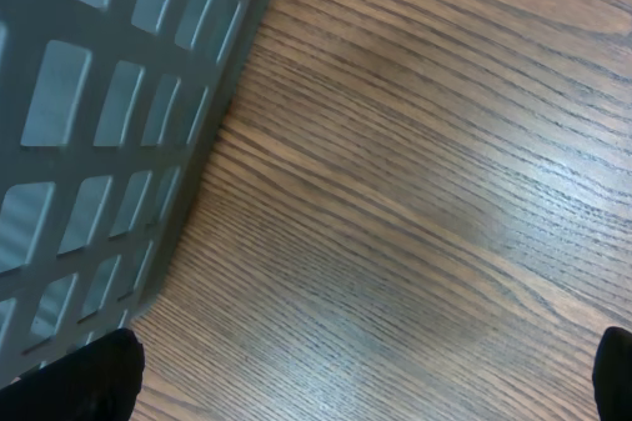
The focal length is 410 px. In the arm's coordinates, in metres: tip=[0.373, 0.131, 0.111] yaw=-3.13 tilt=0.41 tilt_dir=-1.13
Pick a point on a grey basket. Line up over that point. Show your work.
Grey basket: pixel (99, 64)
Where the gripper would land: (396, 255)
Error right in the image ~ -0.083 m
Error up in the image ~ 0.074 m
Image right, in the arm's axes = (cos(yaw), sin(yaw)) = (cos(-3.13), sin(-3.13)) = (-1.000, -0.012)
Image up, in the arm's axes = (-sin(yaw), cos(yaw)) = (0.012, -1.000)
Move = error right * image right + error up * image up = -0.083 * (-1.000, -0.012) + 0.074 * (0.012, -1.000) = (0.084, -0.073) m
Goal = tip + move = (0.373, 0.131) + (0.084, -0.073) = (0.457, 0.058) m
Distance to move = sqrt(0.084**2 + (-0.073)**2) = 0.111 m
Lined up before moving (within 0.02 m)? 0.111 >= 0.02, so no
